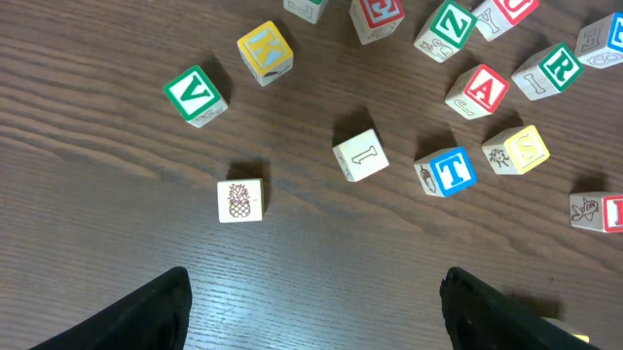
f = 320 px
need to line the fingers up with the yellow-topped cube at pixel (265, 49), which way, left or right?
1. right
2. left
2
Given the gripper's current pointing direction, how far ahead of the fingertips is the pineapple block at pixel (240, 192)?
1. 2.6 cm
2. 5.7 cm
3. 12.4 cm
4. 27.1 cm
3
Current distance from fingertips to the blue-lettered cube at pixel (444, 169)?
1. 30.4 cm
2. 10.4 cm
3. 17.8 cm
3
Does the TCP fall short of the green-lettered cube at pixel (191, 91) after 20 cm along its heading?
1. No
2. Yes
1
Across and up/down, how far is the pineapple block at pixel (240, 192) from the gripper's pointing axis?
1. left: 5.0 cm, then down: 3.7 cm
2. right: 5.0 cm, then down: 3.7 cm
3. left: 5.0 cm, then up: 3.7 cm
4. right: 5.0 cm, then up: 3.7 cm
1
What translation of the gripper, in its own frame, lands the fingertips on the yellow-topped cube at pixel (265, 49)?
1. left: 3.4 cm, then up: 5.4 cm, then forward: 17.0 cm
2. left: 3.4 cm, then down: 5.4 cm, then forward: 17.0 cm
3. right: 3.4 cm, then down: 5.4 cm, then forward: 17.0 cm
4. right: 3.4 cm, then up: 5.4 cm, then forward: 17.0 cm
1
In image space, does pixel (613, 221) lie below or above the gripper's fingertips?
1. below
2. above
2
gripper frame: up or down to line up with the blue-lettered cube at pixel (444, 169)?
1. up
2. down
2
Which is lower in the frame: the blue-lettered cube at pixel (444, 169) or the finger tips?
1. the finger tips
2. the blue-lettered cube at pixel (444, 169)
1
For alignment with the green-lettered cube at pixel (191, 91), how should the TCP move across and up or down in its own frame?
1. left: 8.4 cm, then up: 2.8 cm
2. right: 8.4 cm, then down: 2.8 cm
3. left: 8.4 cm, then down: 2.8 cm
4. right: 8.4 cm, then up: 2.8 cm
1
